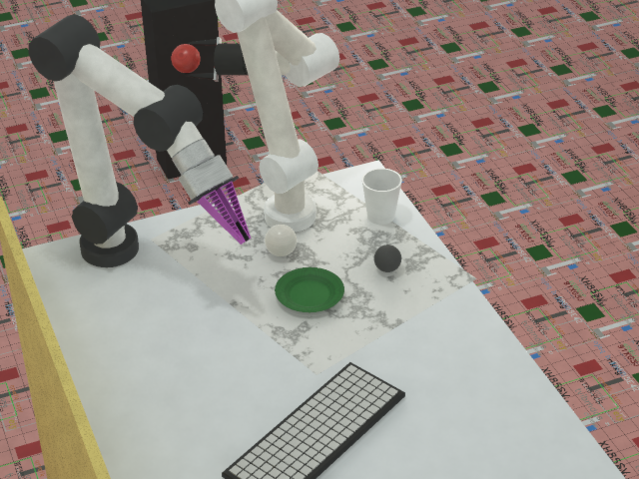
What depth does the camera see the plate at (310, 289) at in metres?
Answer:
2.78
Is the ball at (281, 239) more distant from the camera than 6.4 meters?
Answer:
No
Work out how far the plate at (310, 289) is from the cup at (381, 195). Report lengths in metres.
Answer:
0.27
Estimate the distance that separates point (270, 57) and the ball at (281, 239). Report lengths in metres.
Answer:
0.37
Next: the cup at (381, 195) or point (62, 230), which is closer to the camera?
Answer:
cup at (381, 195)
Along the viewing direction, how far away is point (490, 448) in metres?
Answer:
2.44
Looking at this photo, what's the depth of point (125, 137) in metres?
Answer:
4.61
